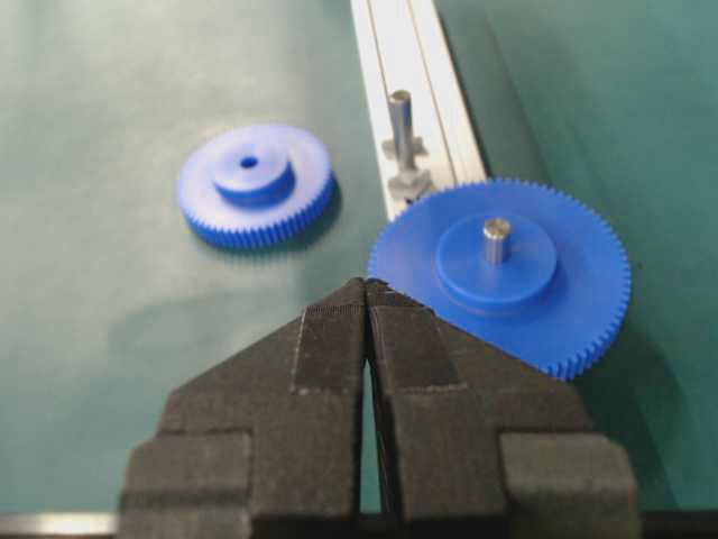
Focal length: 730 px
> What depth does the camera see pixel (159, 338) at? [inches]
15.8 in
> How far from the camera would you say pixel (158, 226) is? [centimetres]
45.8 cm
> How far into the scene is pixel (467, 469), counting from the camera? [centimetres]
7.8 cm
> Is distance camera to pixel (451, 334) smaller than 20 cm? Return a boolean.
true
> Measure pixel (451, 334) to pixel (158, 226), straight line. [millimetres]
367 mm
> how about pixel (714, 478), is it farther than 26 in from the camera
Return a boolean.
false
